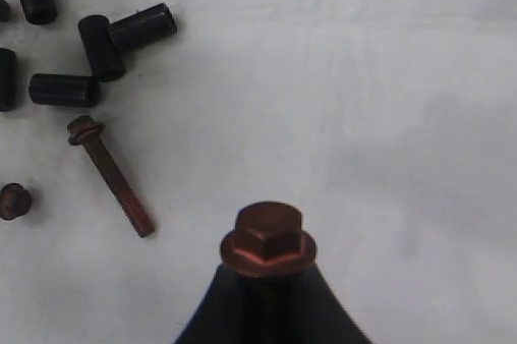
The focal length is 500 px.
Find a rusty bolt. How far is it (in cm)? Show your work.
Location: (268, 246)
Endpoints: (224, 239), (312, 239)
Apparent size = 312 - 224 = 88 px
Real size ≈ 1.7 cm
Depth = focal length × real size / apparent size = 500 × 1.7 / 88 = 9.7 cm
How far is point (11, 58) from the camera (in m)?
0.290
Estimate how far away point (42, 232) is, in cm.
28.4
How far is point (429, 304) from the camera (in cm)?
24.8
